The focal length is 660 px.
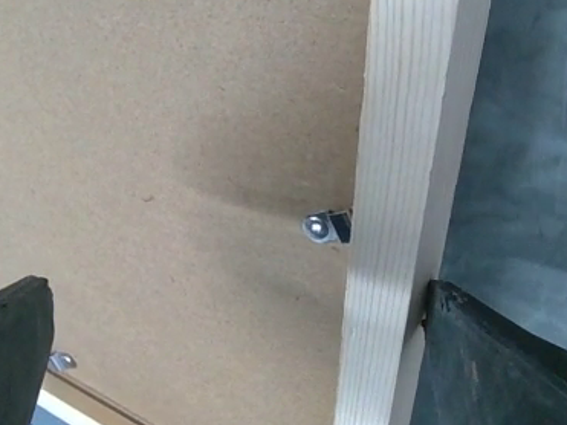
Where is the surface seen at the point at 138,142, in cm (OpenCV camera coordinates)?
(-4.2, -2.0, 18.9)

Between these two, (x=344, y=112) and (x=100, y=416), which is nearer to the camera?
(x=344, y=112)

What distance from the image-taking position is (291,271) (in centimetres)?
18.1

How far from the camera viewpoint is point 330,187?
0.522 ft

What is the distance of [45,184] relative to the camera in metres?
0.225

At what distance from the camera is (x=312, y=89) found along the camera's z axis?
0.487 feet

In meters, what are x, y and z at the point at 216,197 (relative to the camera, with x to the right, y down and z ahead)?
(-0.019, -0.004, 0.183)

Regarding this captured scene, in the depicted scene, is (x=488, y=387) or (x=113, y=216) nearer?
(x=488, y=387)

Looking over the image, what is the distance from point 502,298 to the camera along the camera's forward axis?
0.169 m

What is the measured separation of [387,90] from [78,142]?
118 mm

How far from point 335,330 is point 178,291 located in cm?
5.8

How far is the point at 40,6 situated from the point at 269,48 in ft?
0.249

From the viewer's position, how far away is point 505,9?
130 millimetres

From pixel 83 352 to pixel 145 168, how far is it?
115 millimetres

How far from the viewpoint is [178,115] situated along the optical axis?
0.176 m

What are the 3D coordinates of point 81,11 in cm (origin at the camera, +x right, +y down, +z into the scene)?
(-5.4, -5.4, 17.5)

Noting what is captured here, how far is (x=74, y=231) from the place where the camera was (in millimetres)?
230

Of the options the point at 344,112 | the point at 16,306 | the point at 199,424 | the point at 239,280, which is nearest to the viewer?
the point at 16,306

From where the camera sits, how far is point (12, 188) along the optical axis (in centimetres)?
23.8

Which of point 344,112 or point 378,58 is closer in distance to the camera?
point 378,58

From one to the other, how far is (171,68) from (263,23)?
0.106 ft

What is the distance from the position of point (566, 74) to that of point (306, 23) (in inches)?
2.09

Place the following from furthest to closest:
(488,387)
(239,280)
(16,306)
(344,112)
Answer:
(239,280), (344,112), (16,306), (488,387)
